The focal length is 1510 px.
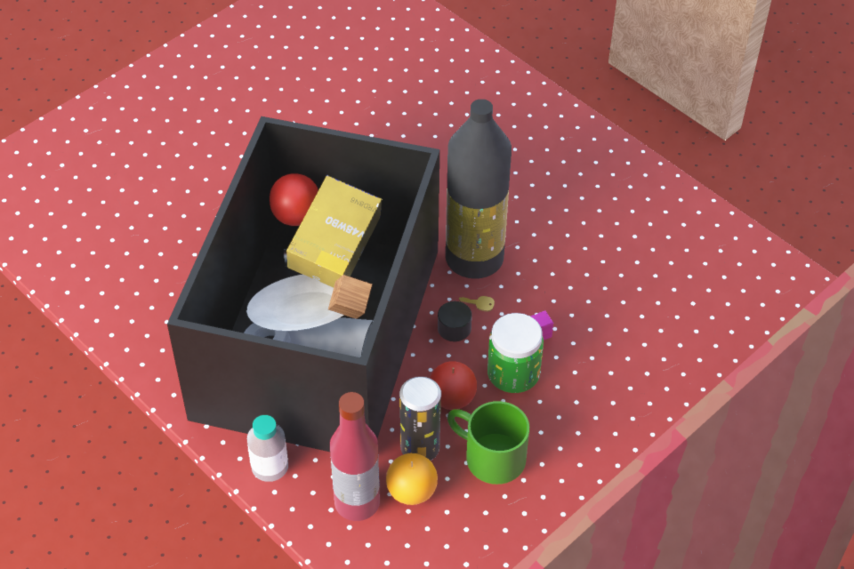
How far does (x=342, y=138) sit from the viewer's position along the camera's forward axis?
210.2 centimetres

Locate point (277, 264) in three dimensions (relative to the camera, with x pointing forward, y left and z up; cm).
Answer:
(223.5, 22.1, 3.0)

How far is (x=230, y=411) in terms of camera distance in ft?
6.62

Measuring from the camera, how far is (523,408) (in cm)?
208.0

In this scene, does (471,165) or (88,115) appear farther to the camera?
(88,115)

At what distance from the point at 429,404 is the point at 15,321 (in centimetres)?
152.4

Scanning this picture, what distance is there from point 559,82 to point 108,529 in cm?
153.8

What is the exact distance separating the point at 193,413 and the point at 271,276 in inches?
10.64

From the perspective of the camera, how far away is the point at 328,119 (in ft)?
7.97

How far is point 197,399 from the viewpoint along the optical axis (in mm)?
2014

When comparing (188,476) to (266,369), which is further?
(188,476)

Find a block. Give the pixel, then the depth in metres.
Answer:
(350,297), 1.977 metres

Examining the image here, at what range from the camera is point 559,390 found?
2099 mm

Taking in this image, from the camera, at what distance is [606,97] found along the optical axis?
3.60 metres

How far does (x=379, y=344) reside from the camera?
1.92m

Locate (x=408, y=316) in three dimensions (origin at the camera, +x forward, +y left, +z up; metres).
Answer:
(2.104, 0.025, -0.044)

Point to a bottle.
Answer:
(354,461)

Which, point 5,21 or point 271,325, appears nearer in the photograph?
point 271,325

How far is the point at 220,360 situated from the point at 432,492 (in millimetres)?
325
